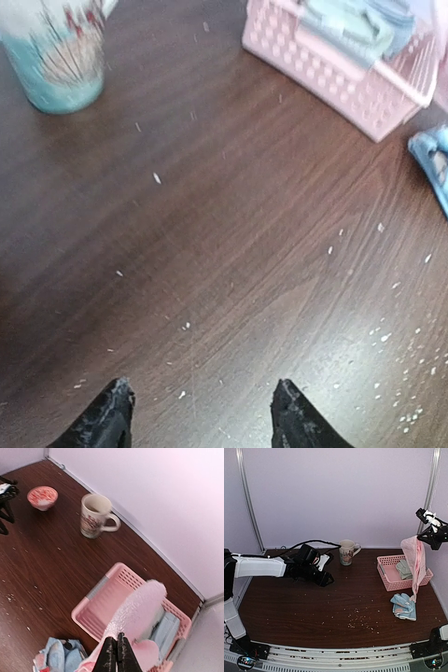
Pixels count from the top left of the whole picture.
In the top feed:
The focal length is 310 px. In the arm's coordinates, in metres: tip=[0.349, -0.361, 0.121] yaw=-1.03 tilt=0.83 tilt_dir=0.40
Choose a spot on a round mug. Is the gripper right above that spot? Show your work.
Round mug: pixel (51, 47)
Going straight down, the gripper lands at: (175, 376)
Offset right in the image ~ -0.102 m
Offset up in the image ~ 0.203 m
Image right, in the arm's axes = (cos(yaw), sin(yaw)) = (cos(-1.03), sin(-1.03)) = (0.515, -0.857)
Image up, in the arm's axes = (-sin(yaw), cos(yaw)) = (0.857, 0.515)
Move = offset right * image right + offset up * image up = -0.102 * (0.515, -0.857) + 0.203 * (0.857, 0.515) = (0.121, 0.192) m
Target = tip + move = (0.349, -0.361) + (0.121, 0.192) = (0.470, -0.169) m
Length of the move = sqrt(0.121**2 + 0.192**2) = 0.227 m
Lined up (within 0.02 m)? 0.227 >= 0.02, so no
